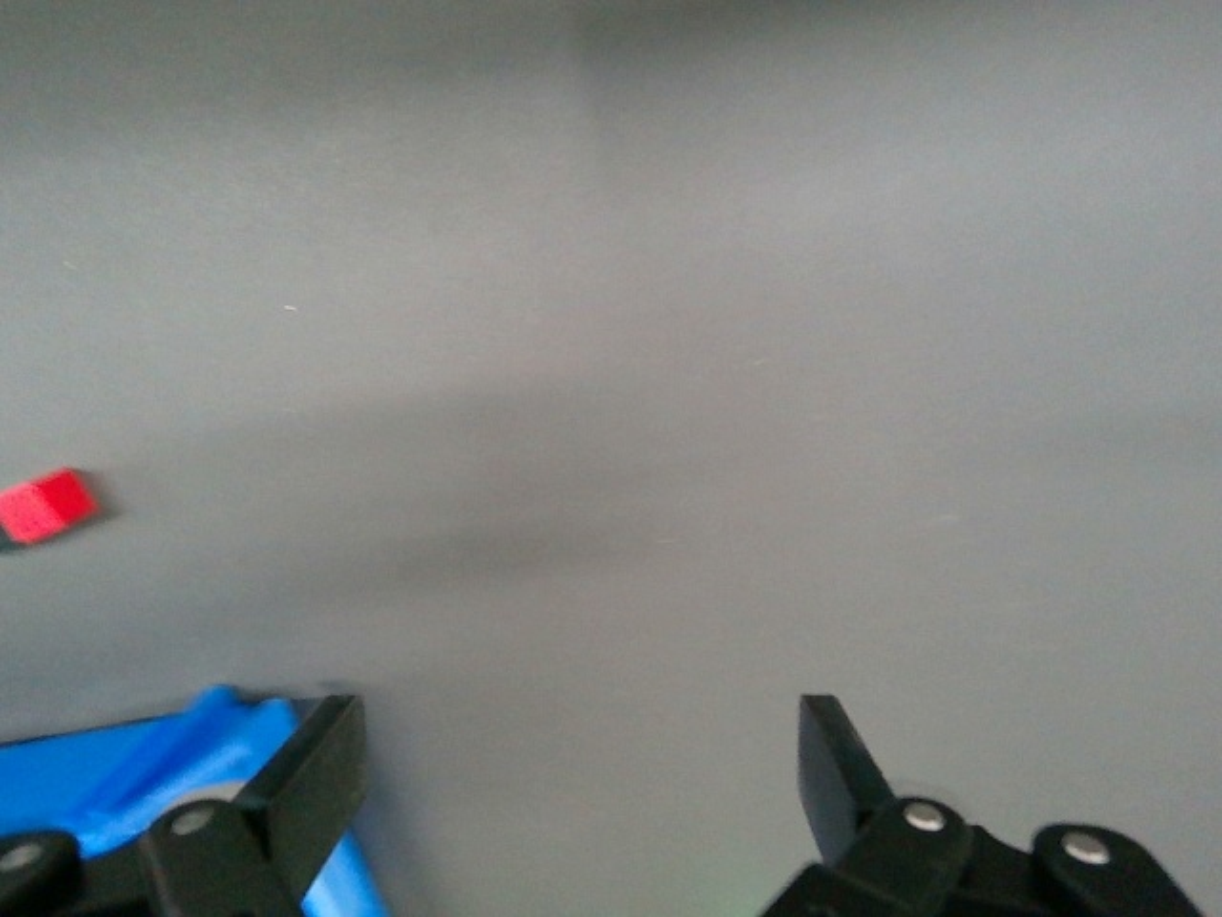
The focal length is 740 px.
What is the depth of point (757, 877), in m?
0.611
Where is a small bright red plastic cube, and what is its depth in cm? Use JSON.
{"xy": [44, 507], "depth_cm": 50.0}
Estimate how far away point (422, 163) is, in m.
0.439
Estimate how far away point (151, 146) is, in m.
0.447
